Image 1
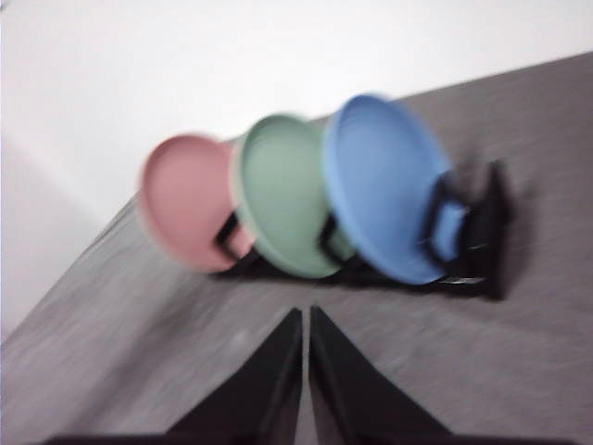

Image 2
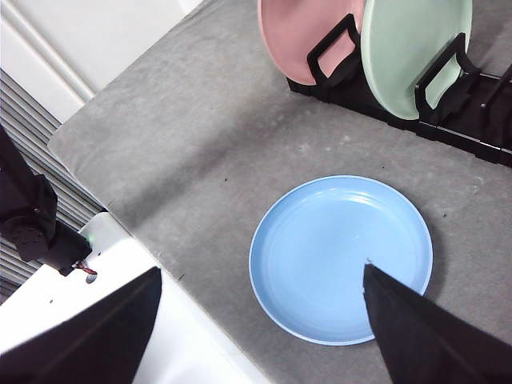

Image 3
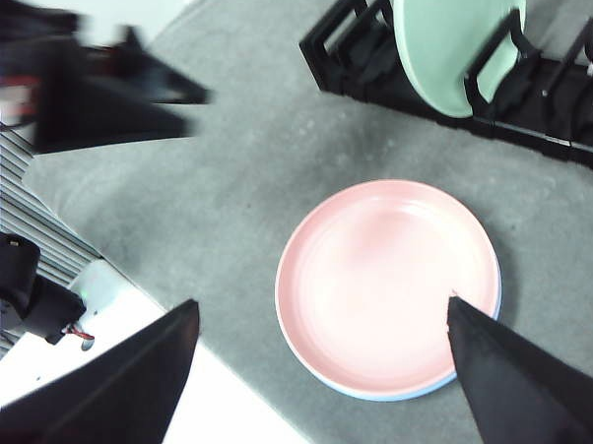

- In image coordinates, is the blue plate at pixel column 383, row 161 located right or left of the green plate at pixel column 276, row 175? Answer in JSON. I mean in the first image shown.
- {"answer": "right"}
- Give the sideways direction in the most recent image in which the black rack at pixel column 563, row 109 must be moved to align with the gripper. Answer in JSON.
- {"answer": "left"}
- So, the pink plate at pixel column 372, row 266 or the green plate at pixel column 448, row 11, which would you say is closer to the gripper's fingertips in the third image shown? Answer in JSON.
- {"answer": "pink plate"}
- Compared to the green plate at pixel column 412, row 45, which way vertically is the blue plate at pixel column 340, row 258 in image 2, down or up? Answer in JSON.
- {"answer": "down"}
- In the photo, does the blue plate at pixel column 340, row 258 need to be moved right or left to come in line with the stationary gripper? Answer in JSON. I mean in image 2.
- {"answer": "left"}
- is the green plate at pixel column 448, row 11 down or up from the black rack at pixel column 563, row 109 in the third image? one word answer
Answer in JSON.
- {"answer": "up"}
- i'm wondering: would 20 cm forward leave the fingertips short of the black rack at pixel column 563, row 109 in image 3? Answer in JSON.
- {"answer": true}
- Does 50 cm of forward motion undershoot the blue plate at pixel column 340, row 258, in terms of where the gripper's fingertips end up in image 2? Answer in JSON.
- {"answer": false}
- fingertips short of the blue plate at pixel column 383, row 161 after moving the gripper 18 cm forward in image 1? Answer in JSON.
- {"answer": true}
